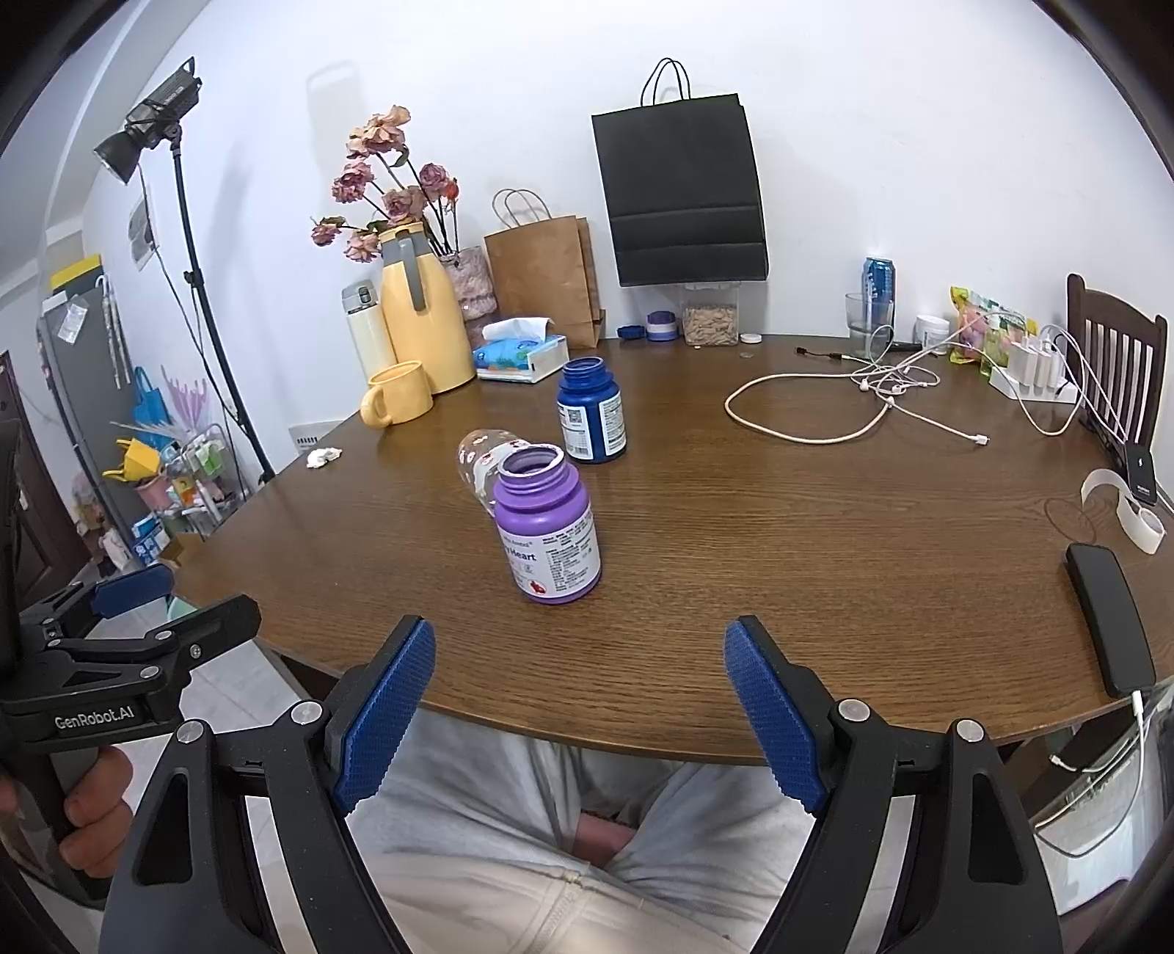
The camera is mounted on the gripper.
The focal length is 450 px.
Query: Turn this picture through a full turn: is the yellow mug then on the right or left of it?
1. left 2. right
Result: 1
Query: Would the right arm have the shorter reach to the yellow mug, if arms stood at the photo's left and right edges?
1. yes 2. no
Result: 2
